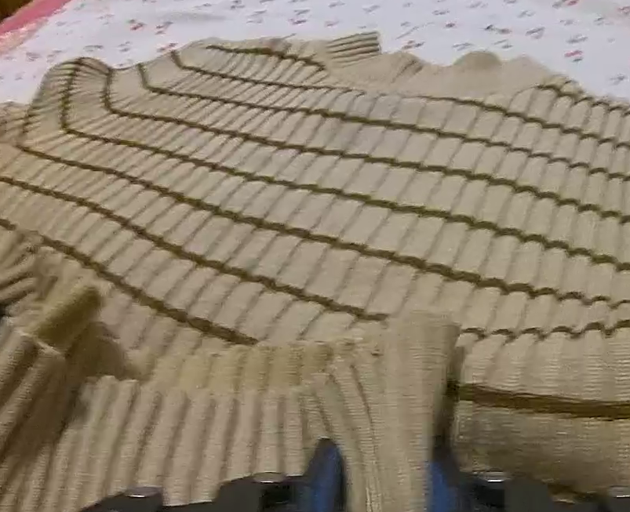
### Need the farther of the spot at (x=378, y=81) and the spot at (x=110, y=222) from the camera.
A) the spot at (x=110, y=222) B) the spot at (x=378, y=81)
B)

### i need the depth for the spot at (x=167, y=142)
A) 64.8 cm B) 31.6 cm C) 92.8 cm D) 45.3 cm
B)

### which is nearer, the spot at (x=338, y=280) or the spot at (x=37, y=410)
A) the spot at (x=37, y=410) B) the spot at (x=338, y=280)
A)

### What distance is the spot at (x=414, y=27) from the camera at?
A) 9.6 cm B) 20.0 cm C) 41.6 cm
C)

